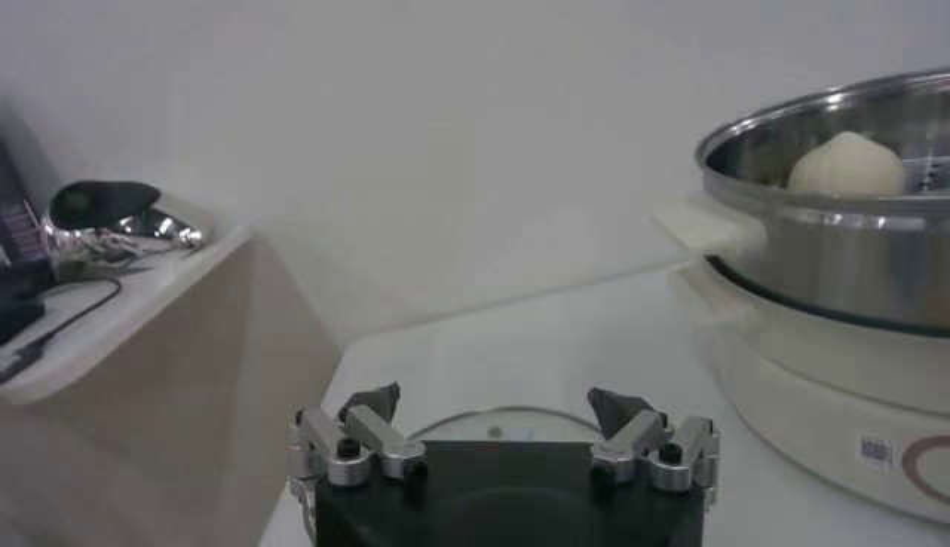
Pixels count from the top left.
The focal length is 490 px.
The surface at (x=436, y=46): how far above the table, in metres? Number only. 0.340
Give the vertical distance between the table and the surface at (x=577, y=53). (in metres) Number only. 0.289
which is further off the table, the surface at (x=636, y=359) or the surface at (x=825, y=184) surface at (x=825, y=184)
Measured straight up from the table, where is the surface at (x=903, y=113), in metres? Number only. 0.191
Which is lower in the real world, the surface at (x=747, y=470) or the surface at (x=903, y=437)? surface at (x=747, y=470)
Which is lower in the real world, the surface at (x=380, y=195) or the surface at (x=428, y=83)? surface at (x=380, y=195)
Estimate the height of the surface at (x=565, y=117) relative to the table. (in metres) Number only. 0.223
